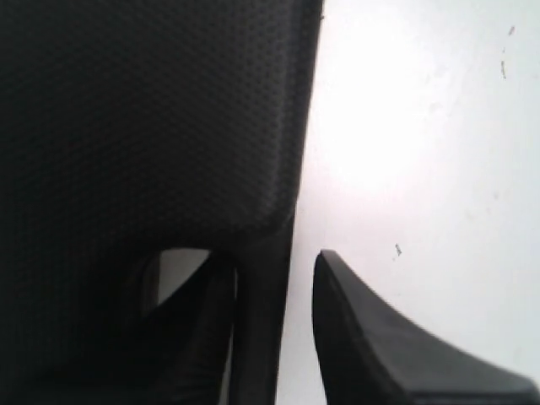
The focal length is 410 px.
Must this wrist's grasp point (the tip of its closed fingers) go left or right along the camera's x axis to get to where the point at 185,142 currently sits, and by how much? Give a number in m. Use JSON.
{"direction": "left", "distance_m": 0.021}

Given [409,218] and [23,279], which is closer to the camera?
[23,279]

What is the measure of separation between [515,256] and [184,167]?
0.463 feet

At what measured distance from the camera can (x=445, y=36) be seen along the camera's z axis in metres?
0.148

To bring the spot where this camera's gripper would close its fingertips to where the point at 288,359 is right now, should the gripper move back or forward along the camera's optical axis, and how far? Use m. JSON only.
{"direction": "forward", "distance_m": 0.046}

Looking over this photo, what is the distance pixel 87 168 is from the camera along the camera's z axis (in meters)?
0.094

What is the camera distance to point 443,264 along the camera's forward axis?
164mm

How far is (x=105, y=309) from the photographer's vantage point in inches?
4.03

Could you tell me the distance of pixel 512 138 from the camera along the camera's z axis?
158 millimetres

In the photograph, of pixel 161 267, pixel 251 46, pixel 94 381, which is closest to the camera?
pixel 94 381

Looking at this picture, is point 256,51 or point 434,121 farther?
point 434,121

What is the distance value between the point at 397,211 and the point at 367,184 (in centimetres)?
1.6

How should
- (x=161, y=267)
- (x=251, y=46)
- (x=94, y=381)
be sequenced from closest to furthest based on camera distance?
(x=94, y=381), (x=251, y=46), (x=161, y=267)

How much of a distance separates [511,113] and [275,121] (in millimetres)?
108

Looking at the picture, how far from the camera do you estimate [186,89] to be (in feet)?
0.306

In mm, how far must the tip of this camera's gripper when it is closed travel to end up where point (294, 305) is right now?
44

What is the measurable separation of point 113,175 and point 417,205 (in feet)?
0.369

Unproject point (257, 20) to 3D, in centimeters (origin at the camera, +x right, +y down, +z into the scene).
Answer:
(-0.3, -3.7, 9.3)

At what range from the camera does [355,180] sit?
0.155 metres

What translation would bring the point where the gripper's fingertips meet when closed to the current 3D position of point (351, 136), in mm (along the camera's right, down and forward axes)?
(28, -52, 32)

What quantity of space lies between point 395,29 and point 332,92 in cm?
3.0

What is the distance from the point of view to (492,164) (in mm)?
159

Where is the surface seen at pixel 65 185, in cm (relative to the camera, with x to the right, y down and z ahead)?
(-4.6, 0.0, 9.4)

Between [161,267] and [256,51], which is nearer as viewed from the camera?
[256,51]

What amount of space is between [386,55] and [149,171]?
96 mm

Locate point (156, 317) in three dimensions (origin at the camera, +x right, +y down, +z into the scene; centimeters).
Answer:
(-2.1, 2.5, 7.9)

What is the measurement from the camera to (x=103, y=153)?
94 millimetres
